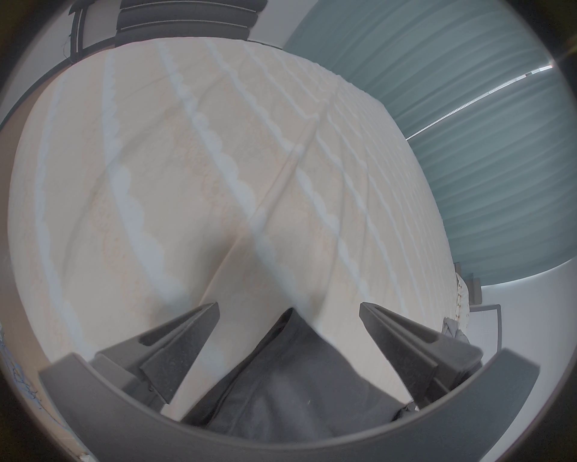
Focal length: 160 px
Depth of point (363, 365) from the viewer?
13.9 cm
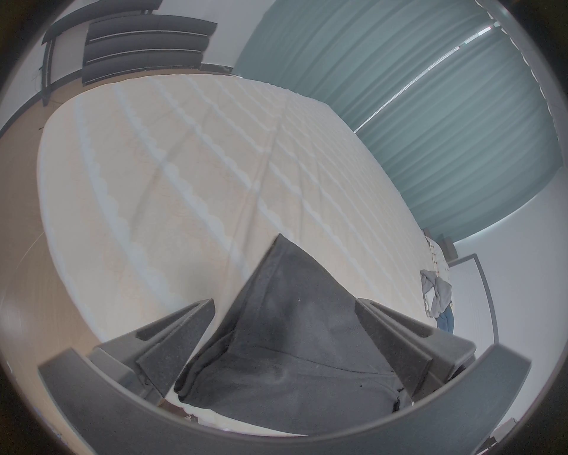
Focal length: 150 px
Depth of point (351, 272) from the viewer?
24.8 cm
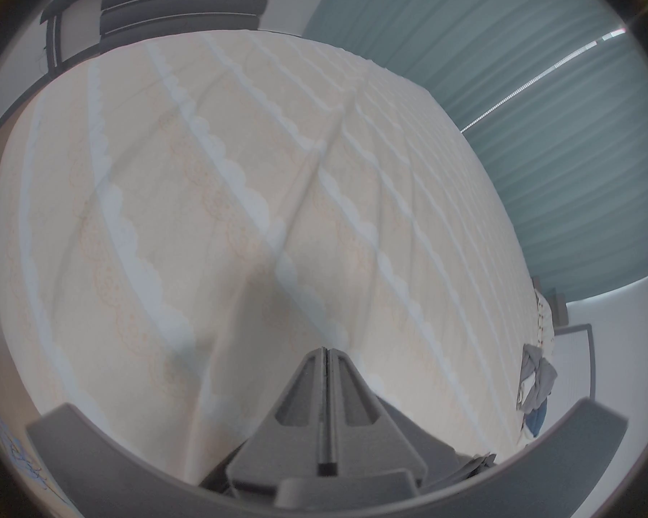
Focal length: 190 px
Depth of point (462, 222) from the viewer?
27.8 cm
